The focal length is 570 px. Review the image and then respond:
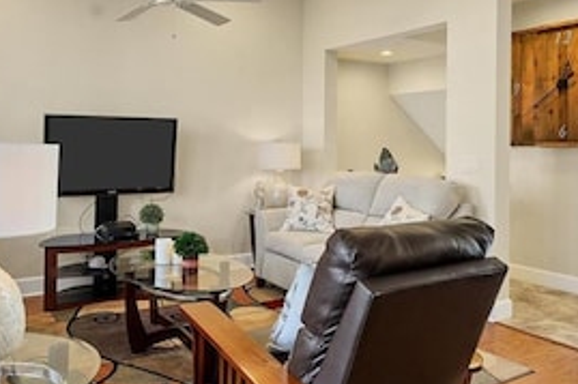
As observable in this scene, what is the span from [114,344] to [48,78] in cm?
232

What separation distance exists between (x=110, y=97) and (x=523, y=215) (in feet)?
13.0

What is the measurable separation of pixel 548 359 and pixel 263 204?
278 cm

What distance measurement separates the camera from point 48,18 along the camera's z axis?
451cm

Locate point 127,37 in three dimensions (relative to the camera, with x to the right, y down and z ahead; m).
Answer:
(-1.45, -1.39, 4.90)

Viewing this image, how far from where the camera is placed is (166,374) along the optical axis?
3161 mm

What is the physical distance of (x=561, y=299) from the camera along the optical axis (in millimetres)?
4975

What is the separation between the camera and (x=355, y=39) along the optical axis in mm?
5373

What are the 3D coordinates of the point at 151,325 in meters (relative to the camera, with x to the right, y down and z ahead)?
(-0.90, 0.84, 3.70)

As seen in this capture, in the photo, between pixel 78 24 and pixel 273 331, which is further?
pixel 78 24

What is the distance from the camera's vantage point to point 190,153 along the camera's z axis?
210 inches

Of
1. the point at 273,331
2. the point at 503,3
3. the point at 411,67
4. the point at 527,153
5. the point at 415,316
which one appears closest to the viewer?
the point at 415,316

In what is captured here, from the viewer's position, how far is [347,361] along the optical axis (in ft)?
5.20

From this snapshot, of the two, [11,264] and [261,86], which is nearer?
[11,264]

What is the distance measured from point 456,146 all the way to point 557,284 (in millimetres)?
1809

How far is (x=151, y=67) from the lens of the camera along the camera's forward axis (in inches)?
199

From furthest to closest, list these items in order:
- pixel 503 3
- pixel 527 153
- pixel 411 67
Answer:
pixel 411 67
pixel 527 153
pixel 503 3

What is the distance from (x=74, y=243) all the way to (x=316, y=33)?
320 cm

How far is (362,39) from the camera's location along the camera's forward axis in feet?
17.4

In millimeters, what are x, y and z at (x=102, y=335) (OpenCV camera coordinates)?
(-1226, 918, 3723)

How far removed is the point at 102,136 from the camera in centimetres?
471

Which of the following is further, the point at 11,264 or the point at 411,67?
the point at 411,67

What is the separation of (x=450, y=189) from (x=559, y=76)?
5.95 ft
